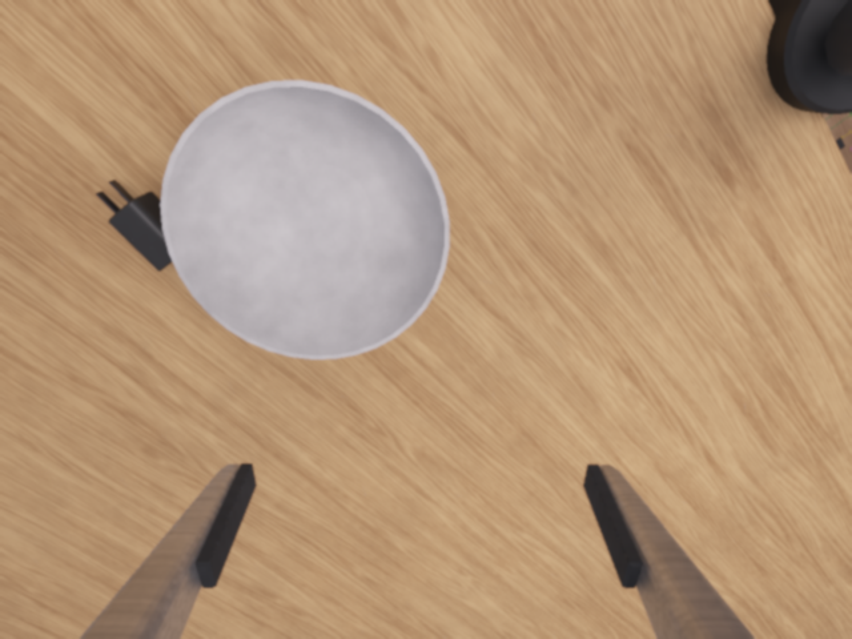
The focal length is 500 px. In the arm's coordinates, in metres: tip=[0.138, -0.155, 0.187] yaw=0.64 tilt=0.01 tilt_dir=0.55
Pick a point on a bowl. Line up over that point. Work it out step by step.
Bowl: at (305, 220)
Where the gripper would land: (417, 190)
Error right in the picture: about -0.078 m
Error up in the picture: about -0.026 m
Picture right, in the arm's axes = (cos(yaw), sin(yaw)) = (cos(0.64), sin(0.64)) = (0.802, 0.597)
Picture up, in the arm's axes = (-sin(yaw), cos(yaw)) = (-0.597, 0.802)
Move = error right * picture right + error up * picture up = -0.078 * (0.802, 0.597) + (-0.026) * (-0.597, 0.802) = (-0.047, -0.067) m
New position = tip + move = (0.138, -0.155) + (-0.047, -0.067) = (0.091, -0.222) m
Distance to move = sqrt((-0.047)^2 + (-0.067)^2) = 0.082 m
Lined up already (within 0.02 m)? 0.082 >= 0.02, so no
